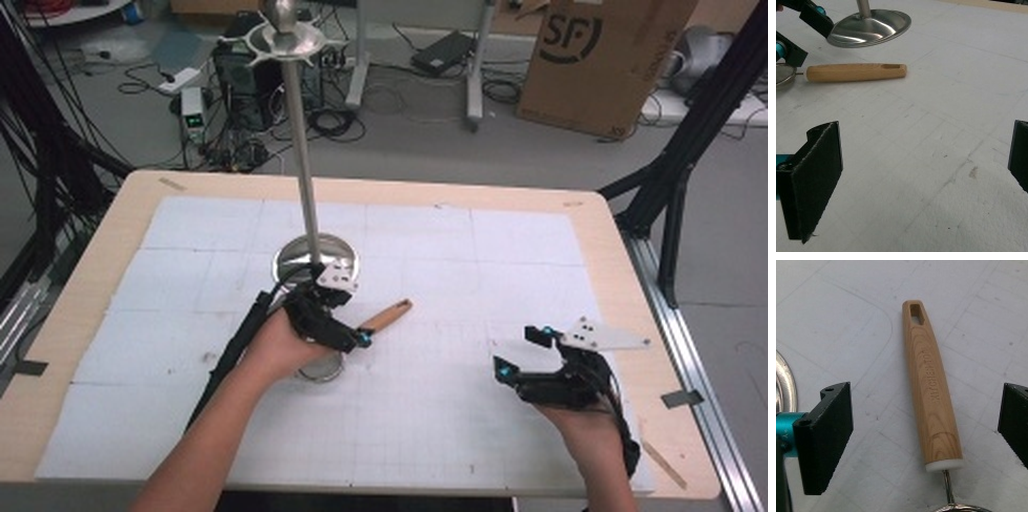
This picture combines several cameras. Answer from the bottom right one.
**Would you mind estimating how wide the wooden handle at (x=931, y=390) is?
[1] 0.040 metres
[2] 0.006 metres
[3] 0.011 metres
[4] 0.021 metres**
4

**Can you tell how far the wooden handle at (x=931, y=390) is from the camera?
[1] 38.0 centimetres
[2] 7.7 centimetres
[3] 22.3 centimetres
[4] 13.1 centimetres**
4

